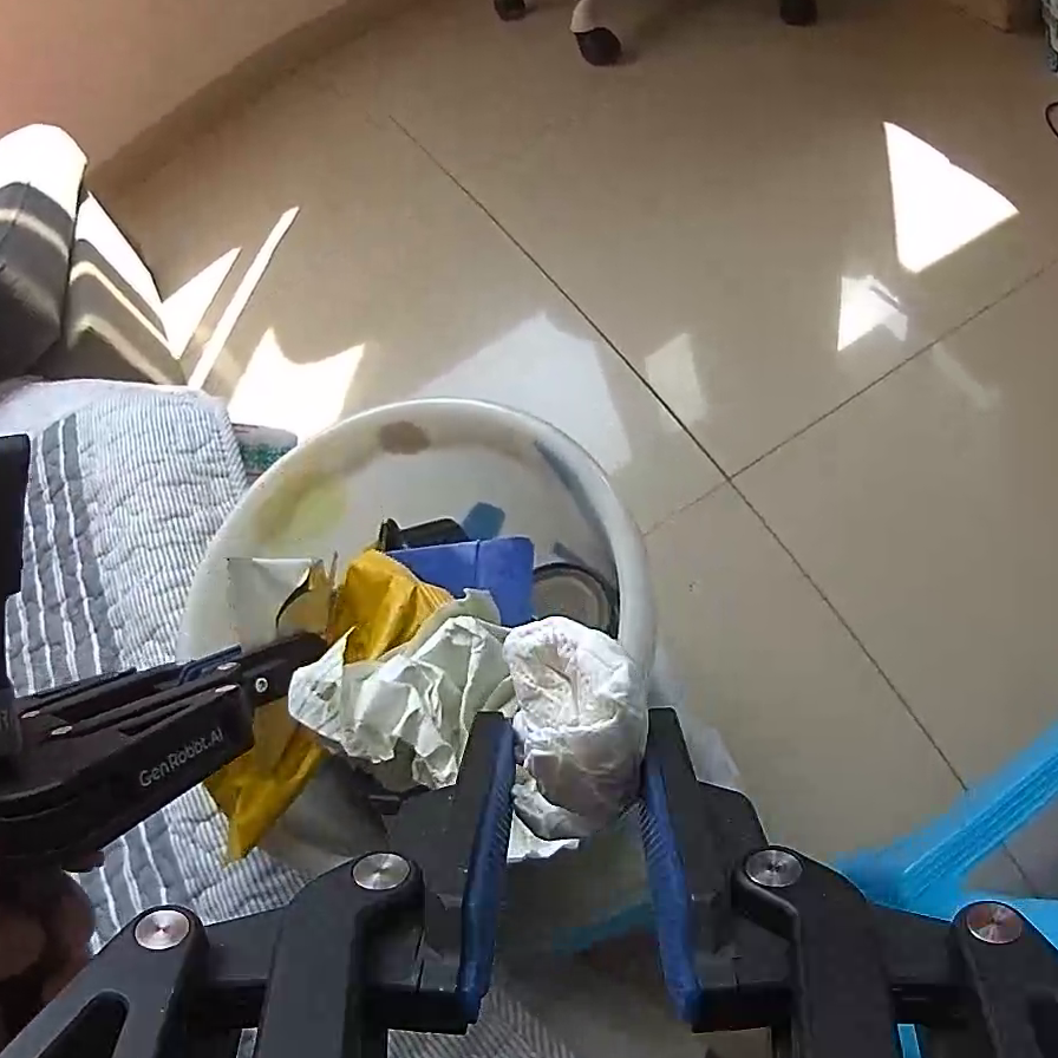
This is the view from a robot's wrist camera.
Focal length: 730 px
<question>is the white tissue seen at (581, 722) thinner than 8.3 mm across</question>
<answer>Nope.</answer>
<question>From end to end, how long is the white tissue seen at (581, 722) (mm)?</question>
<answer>Tip to tip, the white tissue seen at (581, 722) measures about 36 mm.</answer>
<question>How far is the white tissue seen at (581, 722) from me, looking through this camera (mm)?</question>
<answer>In this image, the depth of the white tissue seen at (581, 722) is roughly 109 mm.</answer>
